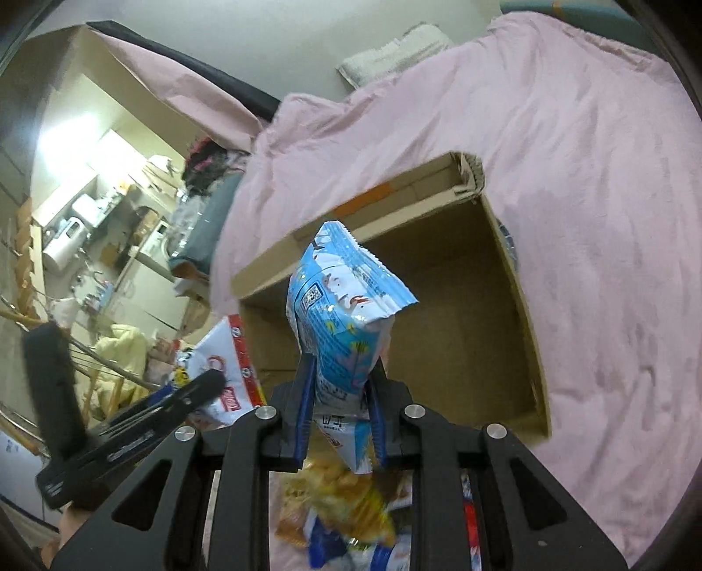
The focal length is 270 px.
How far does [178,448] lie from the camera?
5.6 cm

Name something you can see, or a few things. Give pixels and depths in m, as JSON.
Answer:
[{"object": "light blue snack packet", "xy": [342, 303], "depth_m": 0.087}]

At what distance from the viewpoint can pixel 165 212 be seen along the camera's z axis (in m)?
2.480

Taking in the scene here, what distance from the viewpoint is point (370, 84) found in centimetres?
84.7

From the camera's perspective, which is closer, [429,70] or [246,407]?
[246,407]

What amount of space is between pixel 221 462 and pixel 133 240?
3145 millimetres

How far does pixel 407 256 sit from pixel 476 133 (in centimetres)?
35.1

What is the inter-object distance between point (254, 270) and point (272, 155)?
23.77 inches

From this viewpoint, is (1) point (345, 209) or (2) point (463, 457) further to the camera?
(1) point (345, 209)

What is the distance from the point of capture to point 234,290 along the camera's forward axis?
30.5cm

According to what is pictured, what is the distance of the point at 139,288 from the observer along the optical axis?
81.38 inches

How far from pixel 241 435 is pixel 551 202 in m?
0.373

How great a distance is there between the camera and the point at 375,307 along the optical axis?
80 mm

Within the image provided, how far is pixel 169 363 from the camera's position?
1.924 meters

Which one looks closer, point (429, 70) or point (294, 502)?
point (294, 502)

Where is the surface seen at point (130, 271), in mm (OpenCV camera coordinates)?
(-2030, -202, 2030)

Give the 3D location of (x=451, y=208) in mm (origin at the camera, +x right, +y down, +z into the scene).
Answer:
(83, -62, 183)

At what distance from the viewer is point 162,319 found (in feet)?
7.143
